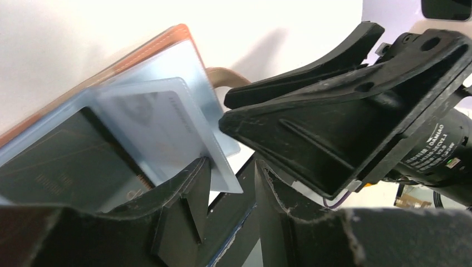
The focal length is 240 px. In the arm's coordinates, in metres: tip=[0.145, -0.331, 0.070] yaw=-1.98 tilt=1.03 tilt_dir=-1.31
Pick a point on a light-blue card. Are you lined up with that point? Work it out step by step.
Light-blue card: pixel (167, 125)
Spot straight below the gripper: (175, 143)
Error right in the image ≈ -0.029 m
Error up in the image ≈ 0.027 m
Image right, in the arm's axes = (cos(yaw), sin(yaw)) = (cos(-1.98), sin(-1.98)) = (-0.398, -0.917)
Image up, in the arm's axes = (-sin(yaw), cos(yaw)) = (0.917, -0.398)
Move = error right × image right + error up × image up = -0.029 × (-0.398, -0.917) + 0.027 × (0.917, -0.398) = (0.036, 0.016) m
Goal = tip + move = (0.145, -0.331) + (0.036, 0.016) = (0.181, -0.315) m
Distance to move = √(0.036² + 0.016²) = 0.039 m
Lined up (within 0.02 m)? 0.039 ≥ 0.02, so no
